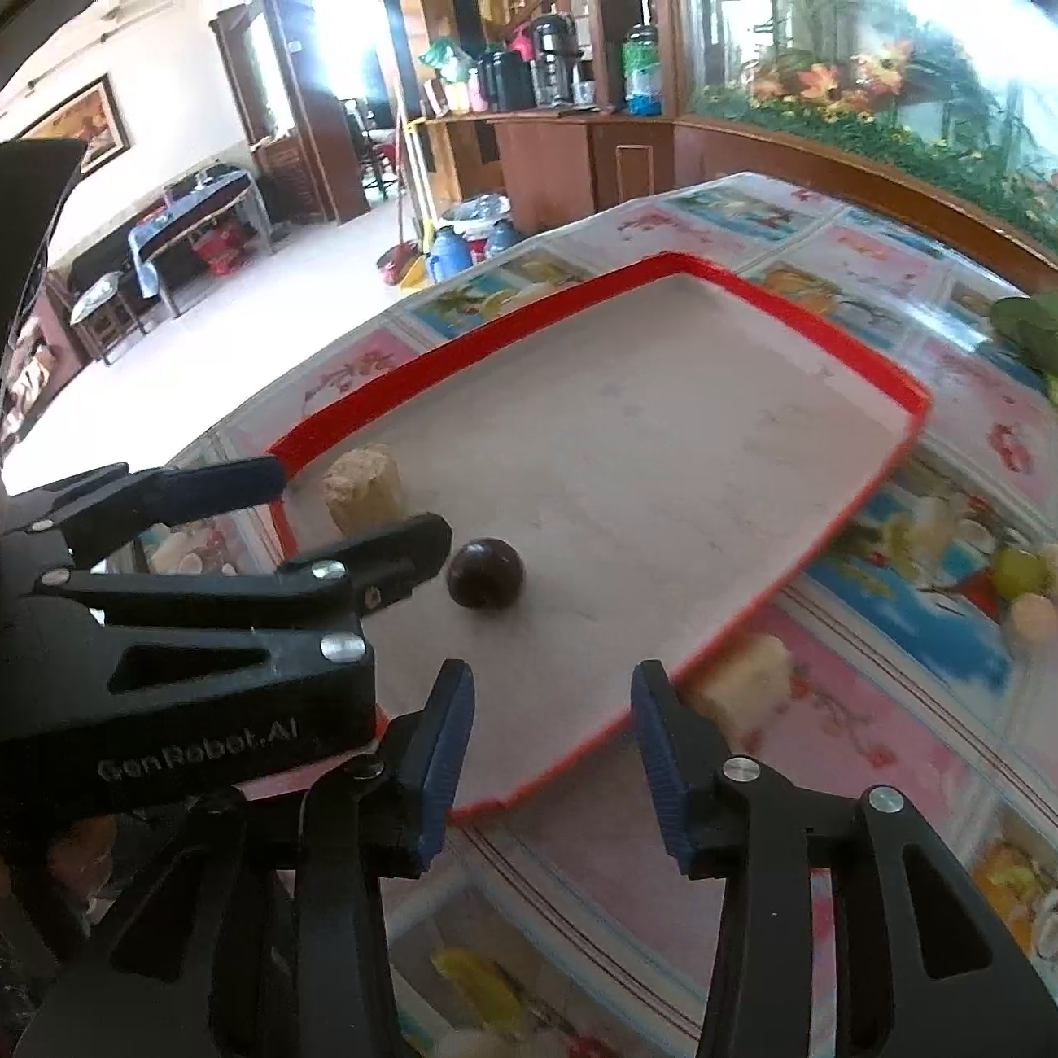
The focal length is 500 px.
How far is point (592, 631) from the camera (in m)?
0.179
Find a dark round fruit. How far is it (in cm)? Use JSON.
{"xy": [484, 574], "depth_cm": 17.3}
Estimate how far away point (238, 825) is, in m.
0.060
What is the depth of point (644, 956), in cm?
11.4
